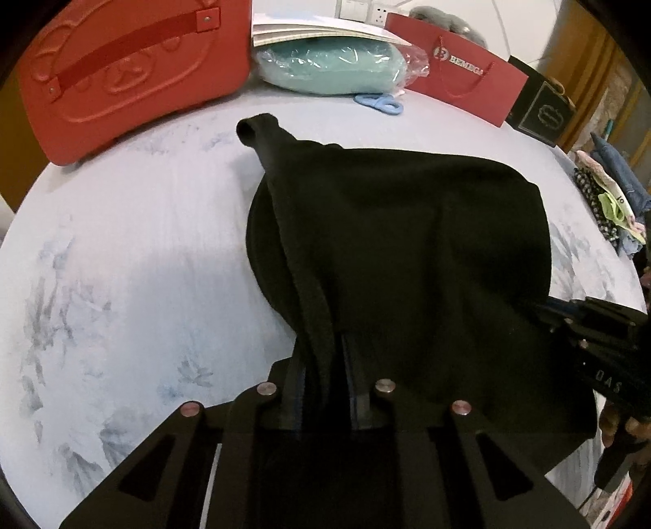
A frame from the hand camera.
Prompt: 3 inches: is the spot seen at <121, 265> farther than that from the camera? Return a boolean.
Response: True

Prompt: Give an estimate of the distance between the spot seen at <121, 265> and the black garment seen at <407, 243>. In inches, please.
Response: 7.8 inches.

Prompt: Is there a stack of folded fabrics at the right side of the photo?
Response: Yes, a pile of folded fabrics is at the right side.

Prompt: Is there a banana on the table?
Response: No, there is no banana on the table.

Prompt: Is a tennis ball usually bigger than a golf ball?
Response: Yes, a tennis ball is bigger than a golf ball.

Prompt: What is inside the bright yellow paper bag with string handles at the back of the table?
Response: The paper bag with string handles is dark red, not yellow, and its contents can't be seen.

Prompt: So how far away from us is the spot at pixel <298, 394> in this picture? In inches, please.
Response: 2.9 inches.

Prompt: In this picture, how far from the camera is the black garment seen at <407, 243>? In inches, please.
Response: 5.9 inches.

